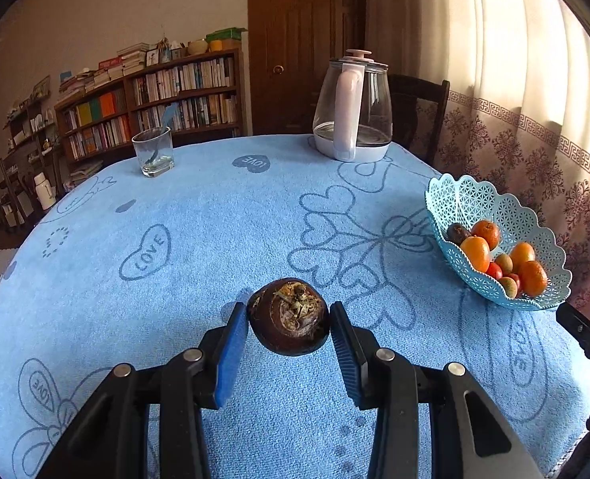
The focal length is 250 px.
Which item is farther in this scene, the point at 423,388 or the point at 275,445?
the point at 275,445

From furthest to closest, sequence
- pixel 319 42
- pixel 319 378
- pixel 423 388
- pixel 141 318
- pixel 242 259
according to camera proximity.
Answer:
pixel 319 42 > pixel 242 259 > pixel 141 318 > pixel 319 378 > pixel 423 388

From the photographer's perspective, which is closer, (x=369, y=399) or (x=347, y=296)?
(x=369, y=399)

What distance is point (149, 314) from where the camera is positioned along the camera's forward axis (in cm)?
17.2

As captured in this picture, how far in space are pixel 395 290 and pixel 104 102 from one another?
213.4 centimetres

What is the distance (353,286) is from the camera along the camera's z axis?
0.203m

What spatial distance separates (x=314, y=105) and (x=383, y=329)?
1.814 meters

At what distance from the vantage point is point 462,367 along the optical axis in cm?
6.2

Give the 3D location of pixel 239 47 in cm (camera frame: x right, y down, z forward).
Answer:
(-36.0, -129.1, 123.2)

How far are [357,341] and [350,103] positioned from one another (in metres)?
0.323

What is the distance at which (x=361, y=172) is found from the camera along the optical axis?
0.369 meters

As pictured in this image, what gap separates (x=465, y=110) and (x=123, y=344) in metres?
1.279

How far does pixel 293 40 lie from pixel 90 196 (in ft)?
5.542

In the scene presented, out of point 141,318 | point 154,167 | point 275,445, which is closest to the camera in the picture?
point 275,445

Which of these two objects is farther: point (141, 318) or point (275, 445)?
point (141, 318)

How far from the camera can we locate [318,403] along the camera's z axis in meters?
0.130

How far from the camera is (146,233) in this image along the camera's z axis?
0.248 meters

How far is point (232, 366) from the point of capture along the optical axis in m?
0.081

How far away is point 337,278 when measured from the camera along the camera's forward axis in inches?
8.27

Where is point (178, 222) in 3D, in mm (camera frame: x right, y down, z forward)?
(-137, -20, 264)

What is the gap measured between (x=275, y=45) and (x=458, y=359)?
1.891 metres

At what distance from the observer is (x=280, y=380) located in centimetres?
14.2

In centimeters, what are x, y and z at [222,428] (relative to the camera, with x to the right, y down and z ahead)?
(-4.4, 11.6, 11.3)
